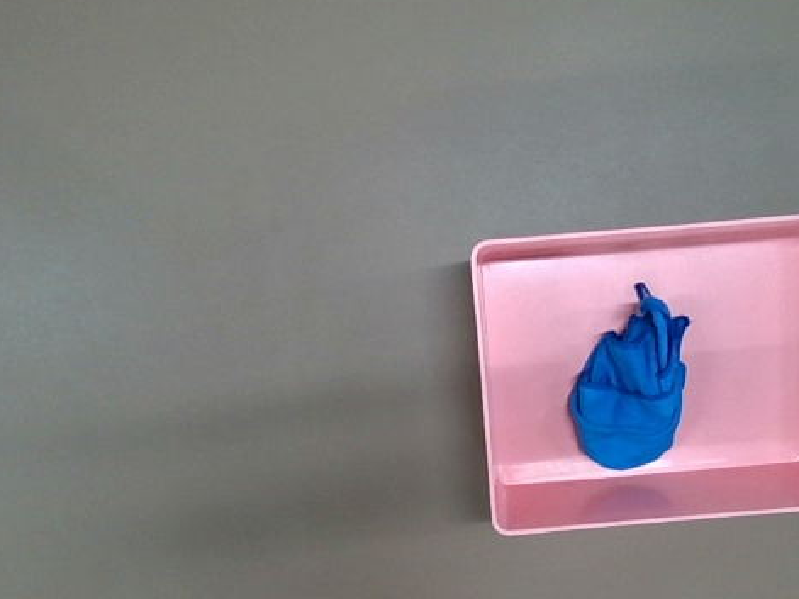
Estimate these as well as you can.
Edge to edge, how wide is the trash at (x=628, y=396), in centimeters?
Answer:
9.5 centimeters
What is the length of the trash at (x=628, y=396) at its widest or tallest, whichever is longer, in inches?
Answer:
6.0 inches
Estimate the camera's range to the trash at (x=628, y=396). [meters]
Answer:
0.599 meters
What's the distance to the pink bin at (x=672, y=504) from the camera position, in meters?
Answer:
0.566 meters
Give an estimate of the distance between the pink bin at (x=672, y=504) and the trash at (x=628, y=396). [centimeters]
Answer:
10.4 centimeters
